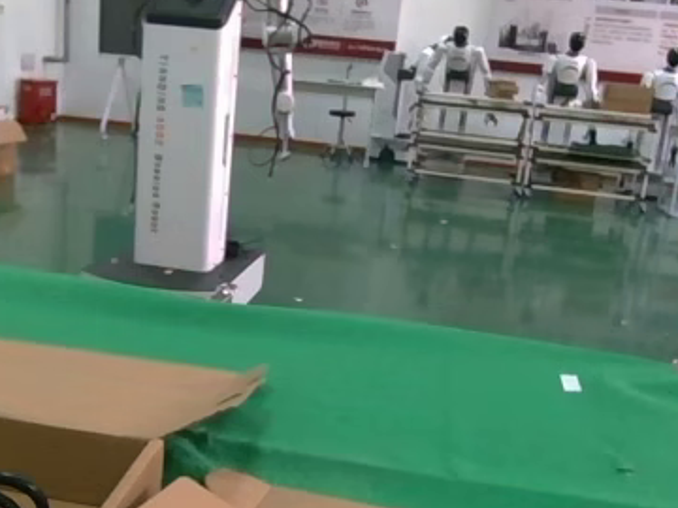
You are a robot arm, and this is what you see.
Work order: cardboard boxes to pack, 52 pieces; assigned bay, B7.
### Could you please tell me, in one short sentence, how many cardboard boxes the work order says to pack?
The work order says to pack 52 cardboard boxes.

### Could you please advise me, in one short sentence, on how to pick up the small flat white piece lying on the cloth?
Pinch it gently by an edge, taking care not to grab the cloth beneath it.

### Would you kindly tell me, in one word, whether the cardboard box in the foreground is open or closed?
Open

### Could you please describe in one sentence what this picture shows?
An open cardboard box sits by a green cloth in the foreground, with a tall white column on a dark base behind it and black-and-white humanoid robots near shelving racks at the back of a room with a shiny green floor.

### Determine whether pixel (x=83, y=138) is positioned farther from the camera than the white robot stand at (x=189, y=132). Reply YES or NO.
YES

